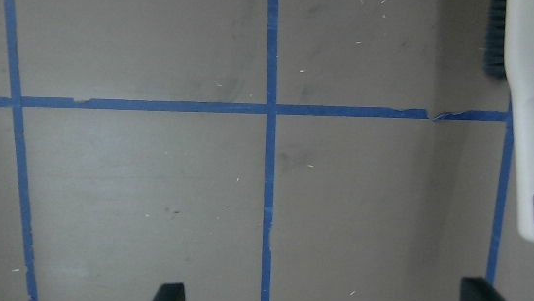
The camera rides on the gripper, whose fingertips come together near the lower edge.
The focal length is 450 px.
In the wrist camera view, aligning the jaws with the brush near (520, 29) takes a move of eighteen centimetres right and twelve centimetres up.
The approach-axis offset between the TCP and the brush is twenty-three centimetres.
